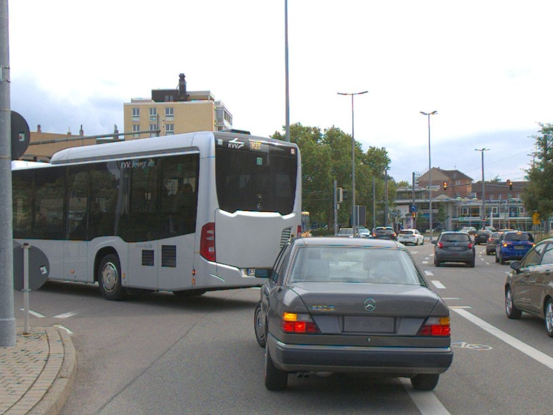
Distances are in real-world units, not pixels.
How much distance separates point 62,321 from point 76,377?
522 cm

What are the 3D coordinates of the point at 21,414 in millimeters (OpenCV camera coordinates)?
(-1906, 1472, 5898)

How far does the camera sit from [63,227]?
63.6ft

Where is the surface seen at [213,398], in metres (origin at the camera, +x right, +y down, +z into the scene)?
(-0.58, 1.66, 7.14)

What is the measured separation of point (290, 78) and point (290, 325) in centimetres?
2440

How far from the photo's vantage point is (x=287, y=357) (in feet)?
21.4

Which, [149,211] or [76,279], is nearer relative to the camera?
[149,211]

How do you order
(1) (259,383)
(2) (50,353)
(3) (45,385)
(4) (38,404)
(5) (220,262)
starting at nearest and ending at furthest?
(4) (38,404), (3) (45,385), (1) (259,383), (2) (50,353), (5) (220,262)

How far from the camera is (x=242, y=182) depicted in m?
14.6

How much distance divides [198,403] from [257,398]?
527 mm

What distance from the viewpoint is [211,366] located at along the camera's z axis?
8.88 meters

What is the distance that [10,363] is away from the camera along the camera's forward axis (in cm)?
826

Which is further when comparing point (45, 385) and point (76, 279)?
point (76, 279)

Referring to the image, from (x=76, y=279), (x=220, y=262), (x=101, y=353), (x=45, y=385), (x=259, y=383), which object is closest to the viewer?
(x=45, y=385)

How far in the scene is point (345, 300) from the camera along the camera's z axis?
21.3 ft

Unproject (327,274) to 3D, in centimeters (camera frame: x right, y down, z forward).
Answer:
(47, 59, 725)

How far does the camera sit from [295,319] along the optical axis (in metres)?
6.56

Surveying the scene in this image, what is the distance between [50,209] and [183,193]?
9.43 meters

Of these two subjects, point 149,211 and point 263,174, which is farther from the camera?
point 149,211

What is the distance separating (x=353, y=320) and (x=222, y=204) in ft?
26.0

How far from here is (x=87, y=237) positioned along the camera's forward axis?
56.8 feet

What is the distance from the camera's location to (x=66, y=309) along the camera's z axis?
14.6 metres

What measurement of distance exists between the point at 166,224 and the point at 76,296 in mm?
3400
